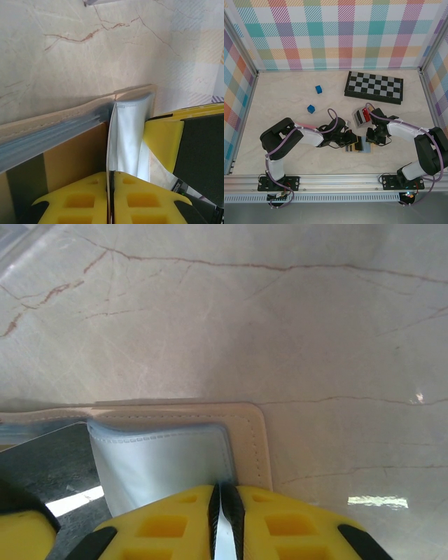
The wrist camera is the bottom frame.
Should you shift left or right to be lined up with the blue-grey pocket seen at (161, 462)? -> left
